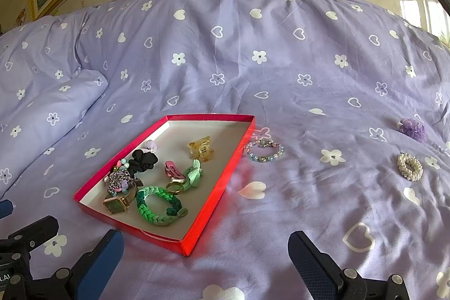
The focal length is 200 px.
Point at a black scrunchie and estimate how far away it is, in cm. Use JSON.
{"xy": [142, 161], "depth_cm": 29.7}
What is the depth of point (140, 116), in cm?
51.3
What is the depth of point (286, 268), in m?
0.145
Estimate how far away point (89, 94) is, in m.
0.601
